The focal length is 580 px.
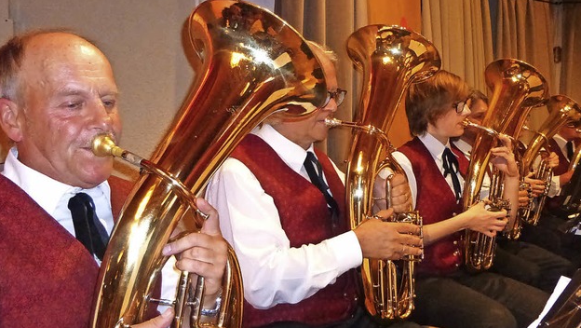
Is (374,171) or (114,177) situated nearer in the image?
(114,177)

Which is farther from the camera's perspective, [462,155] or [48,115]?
[462,155]

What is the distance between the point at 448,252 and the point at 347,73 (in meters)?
0.91

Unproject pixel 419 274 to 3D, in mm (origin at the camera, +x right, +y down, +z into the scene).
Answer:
(475, 407, 2142)

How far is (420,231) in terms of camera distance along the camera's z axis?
1.70 meters

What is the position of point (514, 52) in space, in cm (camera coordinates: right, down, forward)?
(193, -96, 501)

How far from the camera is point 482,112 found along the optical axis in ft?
9.33

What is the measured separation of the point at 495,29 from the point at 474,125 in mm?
2950

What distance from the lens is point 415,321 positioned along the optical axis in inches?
77.9

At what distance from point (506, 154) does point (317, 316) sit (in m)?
1.19

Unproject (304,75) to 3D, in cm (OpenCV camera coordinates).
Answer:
(3, -19, 122)

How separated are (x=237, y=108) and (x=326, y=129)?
0.71 metres

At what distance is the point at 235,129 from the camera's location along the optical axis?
1048mm

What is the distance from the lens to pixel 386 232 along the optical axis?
1.58 m

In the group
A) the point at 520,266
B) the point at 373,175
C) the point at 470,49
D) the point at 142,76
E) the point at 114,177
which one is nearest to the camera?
the point at 114,177

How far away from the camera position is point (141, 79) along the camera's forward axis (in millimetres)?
2121

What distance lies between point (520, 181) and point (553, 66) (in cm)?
369

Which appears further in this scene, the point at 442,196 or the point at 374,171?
the point at 442,196

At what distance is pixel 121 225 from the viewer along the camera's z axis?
0.89 meters

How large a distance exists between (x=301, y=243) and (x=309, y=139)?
0.32 meters

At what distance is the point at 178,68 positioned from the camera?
2200mm

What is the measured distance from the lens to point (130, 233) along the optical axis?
34.9 inches

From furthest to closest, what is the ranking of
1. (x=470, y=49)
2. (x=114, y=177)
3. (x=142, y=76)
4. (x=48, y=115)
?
(x=470, y=49) → (x=142, y=76) → (x=114, y=177) → (x=48, y=115)
